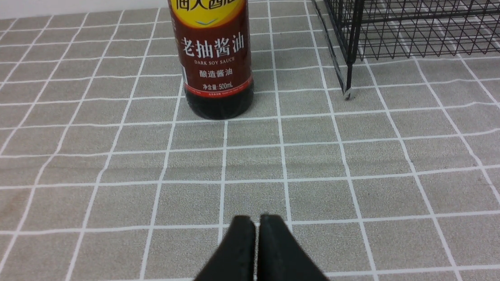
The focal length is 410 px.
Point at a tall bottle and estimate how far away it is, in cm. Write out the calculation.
Pixel: (215, 48)
Endpoints: (177, 48), (249, 44)
Size in pixels = sqrt((249 - 177)**2 + (48 - 44)**2) = 72 px
Real size ~ 5.9 cm
Depth = focal length * real size / size in pixels = 410 * 5.9 / 72 = 33.6 cm
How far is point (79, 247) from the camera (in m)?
0.275
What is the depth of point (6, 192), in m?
0.315
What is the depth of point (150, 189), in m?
0.311
